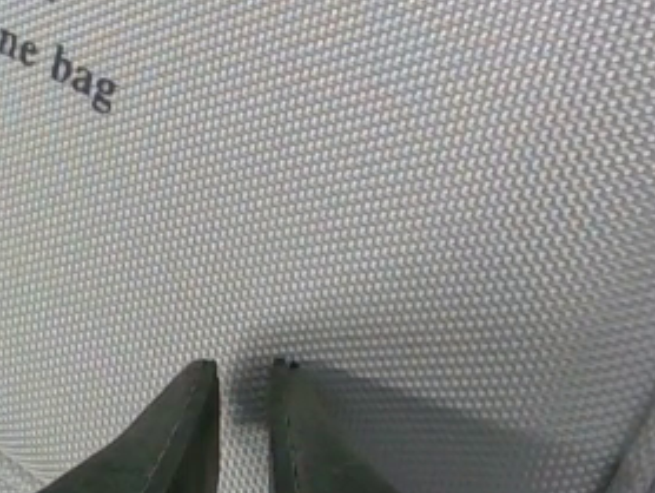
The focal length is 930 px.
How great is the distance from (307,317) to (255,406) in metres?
0.020

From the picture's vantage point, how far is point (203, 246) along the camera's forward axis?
14.7 cm

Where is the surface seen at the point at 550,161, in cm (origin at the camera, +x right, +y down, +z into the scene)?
(2.8, -1.1, 12.0)

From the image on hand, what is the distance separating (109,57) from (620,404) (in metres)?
0.092

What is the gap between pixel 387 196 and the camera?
0.430 feet

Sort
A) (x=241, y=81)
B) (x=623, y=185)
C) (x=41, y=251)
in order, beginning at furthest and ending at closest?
(x=41, y=251) → (x=241, y=81) → (x=623, y=185)

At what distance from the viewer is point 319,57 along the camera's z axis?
13.1cm

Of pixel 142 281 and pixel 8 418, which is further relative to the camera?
pixel 8 418

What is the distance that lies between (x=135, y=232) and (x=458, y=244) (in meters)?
0.055

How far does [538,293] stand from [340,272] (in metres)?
0.029

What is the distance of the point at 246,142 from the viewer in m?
0.139

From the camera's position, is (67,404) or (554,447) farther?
(67,404)

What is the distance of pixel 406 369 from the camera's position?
13.6cm

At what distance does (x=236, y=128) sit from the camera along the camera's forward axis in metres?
0.139

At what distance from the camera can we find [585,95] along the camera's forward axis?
0.116m

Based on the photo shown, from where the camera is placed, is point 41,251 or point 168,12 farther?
point 41,251

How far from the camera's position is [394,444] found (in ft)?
0.462

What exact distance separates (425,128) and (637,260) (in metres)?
0.032

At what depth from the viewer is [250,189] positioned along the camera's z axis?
0.140 m

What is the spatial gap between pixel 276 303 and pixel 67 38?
0.054m

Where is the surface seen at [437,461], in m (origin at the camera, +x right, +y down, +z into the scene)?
(0.016, 0.032, 0.139)

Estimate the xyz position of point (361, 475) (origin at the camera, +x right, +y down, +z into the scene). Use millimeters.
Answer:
(3, 24, 96)

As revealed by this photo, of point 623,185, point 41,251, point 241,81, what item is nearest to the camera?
point 623,185
